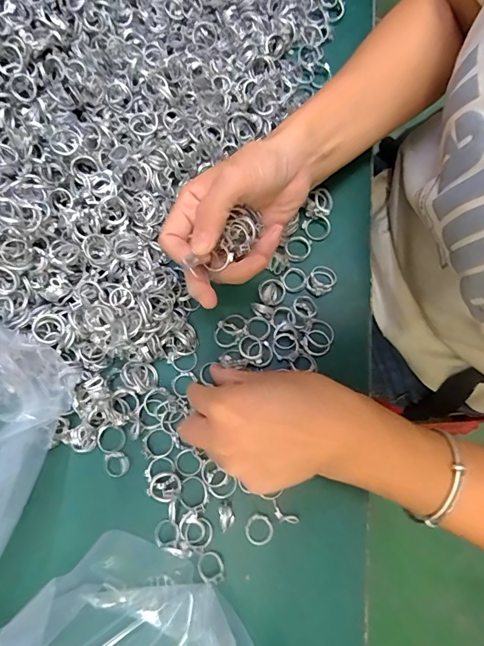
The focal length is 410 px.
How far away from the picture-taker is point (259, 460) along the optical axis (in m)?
0.23

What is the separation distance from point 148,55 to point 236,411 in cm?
33.1

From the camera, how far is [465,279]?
250mm

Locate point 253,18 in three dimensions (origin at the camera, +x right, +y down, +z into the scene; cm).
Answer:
(1.1, -28.2, 38.5)

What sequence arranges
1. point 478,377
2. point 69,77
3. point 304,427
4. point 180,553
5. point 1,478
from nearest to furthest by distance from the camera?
point 304,427 → point 1,478 → point 180,553 → point 69,77 → point 478,377

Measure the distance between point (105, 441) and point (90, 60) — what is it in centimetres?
31.8

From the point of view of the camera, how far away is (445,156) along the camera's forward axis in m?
0.26

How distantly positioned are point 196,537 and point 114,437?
0.10 meters

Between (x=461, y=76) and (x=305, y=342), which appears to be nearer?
(x=461, y=76)

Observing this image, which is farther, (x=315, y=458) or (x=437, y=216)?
(x=437, y=216)

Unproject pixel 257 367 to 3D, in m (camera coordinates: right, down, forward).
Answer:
(0.012, 0.035, 0.326)

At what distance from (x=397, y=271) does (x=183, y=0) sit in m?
0.33

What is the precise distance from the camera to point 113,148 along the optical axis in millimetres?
341

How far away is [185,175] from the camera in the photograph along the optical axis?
1.202 ft

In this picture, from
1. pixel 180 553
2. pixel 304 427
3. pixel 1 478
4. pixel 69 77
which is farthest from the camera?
pixel 69 77

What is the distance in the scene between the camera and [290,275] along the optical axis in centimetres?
34.8

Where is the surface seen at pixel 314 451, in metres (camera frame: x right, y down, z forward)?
(0.041, 0.073, 0.234)

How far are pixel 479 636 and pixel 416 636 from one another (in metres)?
0.13

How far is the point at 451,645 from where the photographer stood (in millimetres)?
926

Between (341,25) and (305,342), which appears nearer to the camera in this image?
(305,342)

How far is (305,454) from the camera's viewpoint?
23.5 cm

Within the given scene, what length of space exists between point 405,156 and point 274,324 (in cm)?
20.6

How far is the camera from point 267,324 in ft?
1.11
